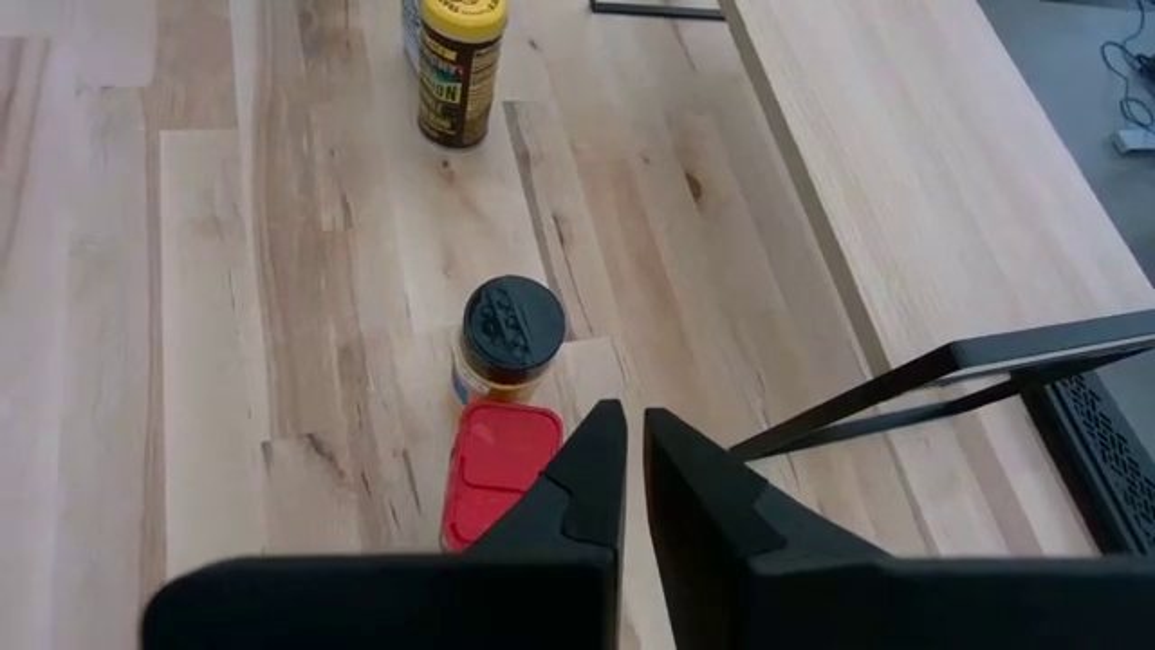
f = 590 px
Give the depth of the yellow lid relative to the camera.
Around 0.323 metres
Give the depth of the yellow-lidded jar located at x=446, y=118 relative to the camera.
Around 0.388 metres
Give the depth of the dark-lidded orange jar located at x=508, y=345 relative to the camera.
Around 0.249 metres
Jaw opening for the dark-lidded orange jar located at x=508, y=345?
Around 0.046 metres
